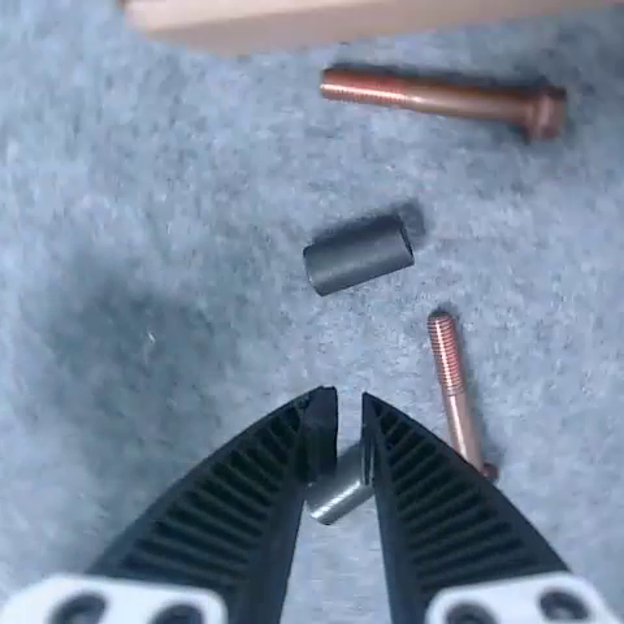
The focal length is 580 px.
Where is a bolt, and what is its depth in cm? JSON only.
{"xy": [534, 109], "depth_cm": 17.4}
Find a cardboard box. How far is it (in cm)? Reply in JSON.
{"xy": [222, 26], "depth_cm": 13.7}
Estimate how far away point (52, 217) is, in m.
0.207
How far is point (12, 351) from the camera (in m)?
0.225
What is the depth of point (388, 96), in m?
0.181
